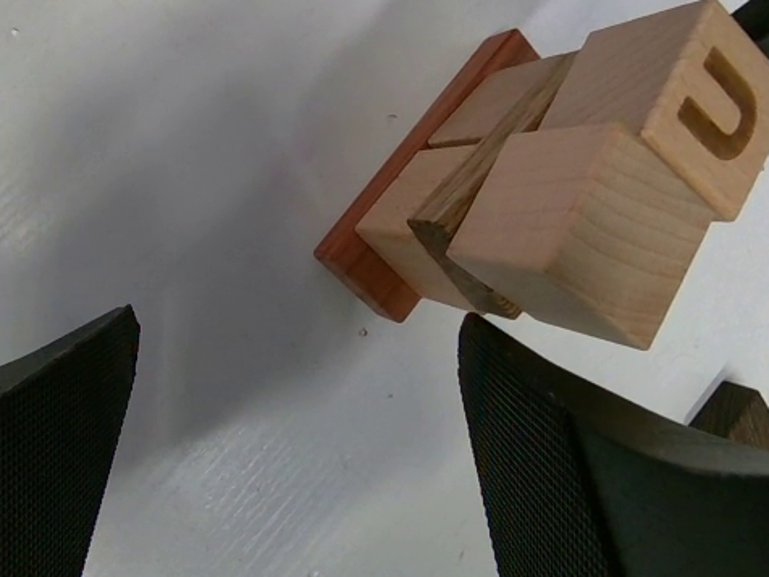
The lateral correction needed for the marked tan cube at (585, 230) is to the right.
